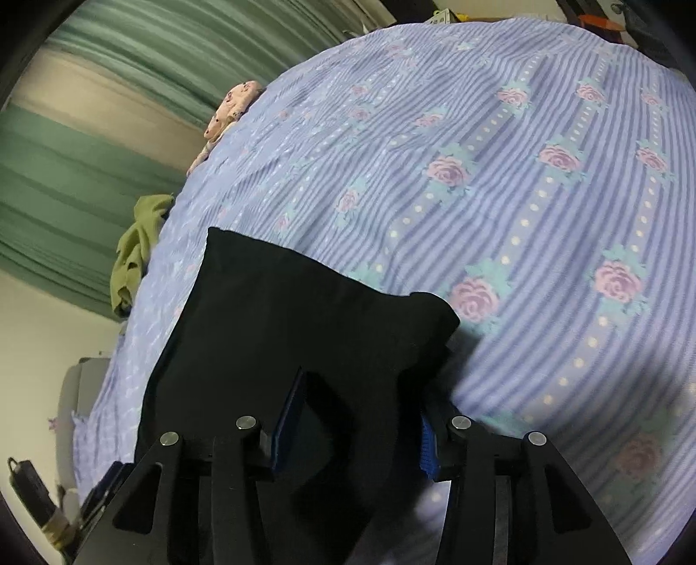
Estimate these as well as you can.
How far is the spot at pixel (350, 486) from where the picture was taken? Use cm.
roughly 8.8 cm
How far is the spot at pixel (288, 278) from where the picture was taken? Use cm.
roughly 15.2 cm
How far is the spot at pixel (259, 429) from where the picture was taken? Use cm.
roughly 7.2 cm
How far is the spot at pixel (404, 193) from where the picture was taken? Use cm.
roughly 12.8 cm
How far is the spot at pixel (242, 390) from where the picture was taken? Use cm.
roughly 14.4 cm
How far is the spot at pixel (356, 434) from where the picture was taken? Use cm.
roughly 9.6 cm
